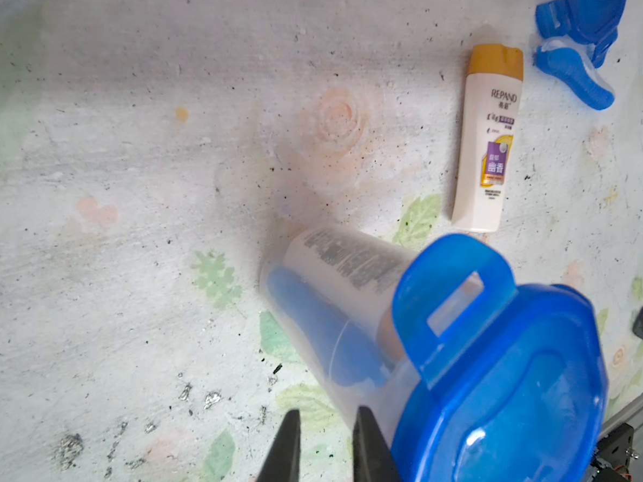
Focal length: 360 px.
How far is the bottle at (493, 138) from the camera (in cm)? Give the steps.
Physical span ≈ 3.7 cm
Opposite edges: (462, 135), (514, 140)
Apparent span = √((514 − 462)² + (140 − 135)²) = 52 px
Depth = focal length × physical span / apparent span = 360 × 3.7 / 52 = 25.6 cm
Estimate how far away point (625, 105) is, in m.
0.362
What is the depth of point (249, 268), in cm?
21.0
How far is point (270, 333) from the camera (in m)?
0.223
